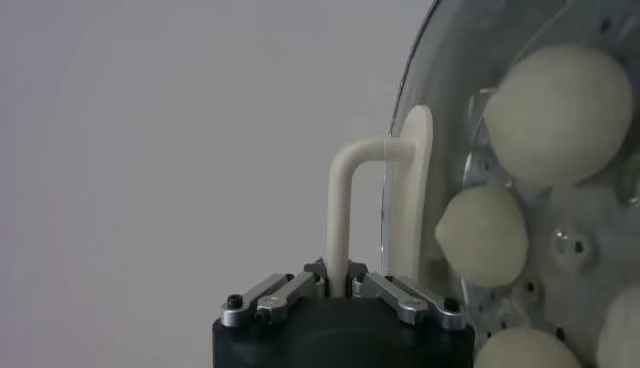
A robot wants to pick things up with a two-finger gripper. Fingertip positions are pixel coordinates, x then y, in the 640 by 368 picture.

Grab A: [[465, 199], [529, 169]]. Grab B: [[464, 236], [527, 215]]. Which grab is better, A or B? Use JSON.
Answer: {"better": "B", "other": "slips"}

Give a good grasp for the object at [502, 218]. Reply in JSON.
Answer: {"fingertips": [[486, 175], [496, 298]]}

